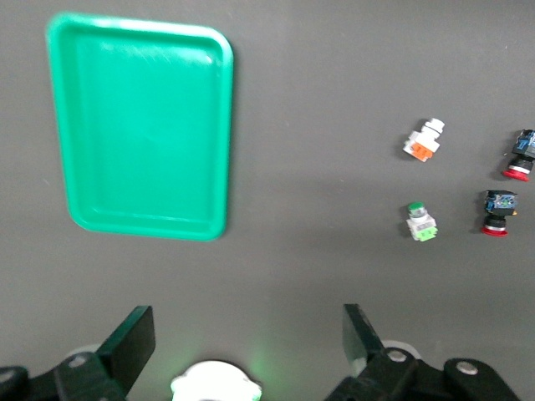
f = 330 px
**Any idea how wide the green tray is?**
around 27.2 centimetres

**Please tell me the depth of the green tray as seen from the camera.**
around 50.7 centimetres

